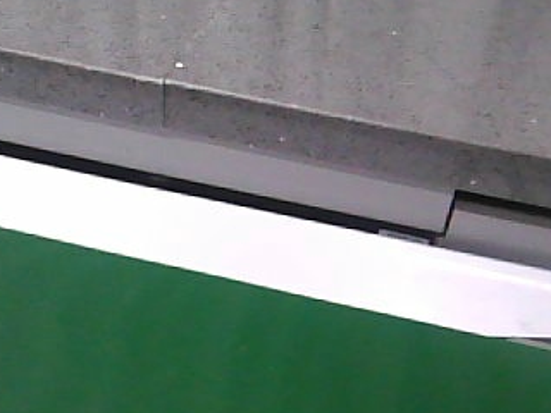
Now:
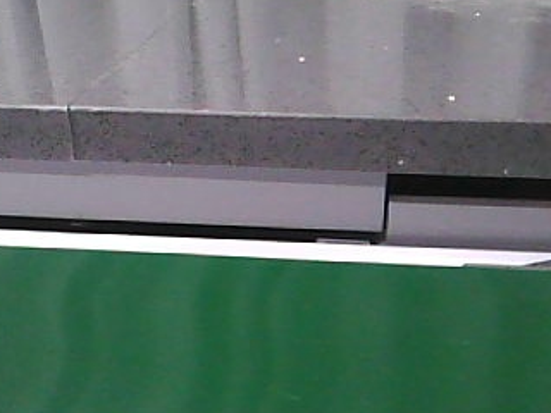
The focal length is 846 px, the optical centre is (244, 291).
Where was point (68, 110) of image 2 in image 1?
[163, 84]
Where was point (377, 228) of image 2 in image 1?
[439, 229]
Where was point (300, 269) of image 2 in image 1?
[361, 319]
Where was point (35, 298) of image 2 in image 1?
[125, 321]
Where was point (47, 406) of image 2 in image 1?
out of view
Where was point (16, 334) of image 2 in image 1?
[109, 363]
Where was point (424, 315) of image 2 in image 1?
[465, 395]
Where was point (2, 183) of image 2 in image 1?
[91, 133]
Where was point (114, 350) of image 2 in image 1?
[192, 395]
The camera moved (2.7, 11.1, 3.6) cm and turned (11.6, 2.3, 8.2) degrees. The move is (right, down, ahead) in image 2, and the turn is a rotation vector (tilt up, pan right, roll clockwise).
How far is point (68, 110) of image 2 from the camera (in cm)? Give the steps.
In image 1: (163, 84)
Lens distortion: small
With the camera's turn undone = (163, 84) rotated by (-11.6, -2.3, -8.2) degrees = (115, 274)
Shift in y = 274 - 110 = 164 px
Pixels from centre = 274 - 291 = -17 px
Depth = (focal length · move down - pixels from centre · move ahead) / shift = (846 · 11.1 - (-17) · 3.6) / 164 = (9390.6 - (-61.2)) / 164 = 9451.8 / 164 = 57.6 cm
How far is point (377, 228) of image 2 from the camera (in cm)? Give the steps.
In image 1: (439, 229)
Lens distortion: small
With the camera's turn undone = (439, 229) rotated by (-11.6, -2.3, -8.2) degrees = (405, 375)
Shift in y = 375 - 228 = 147 px
Pixels from centre = 375 - 291 = 84 px
Depth = (focal length · move down - pixels from centre · move ahead) / shift = (846 · 11.1 - 84 · 3.6) / 147 = (9390.6 - 302.4) / 147 = 9088.2 / 147 = 61.8 cm
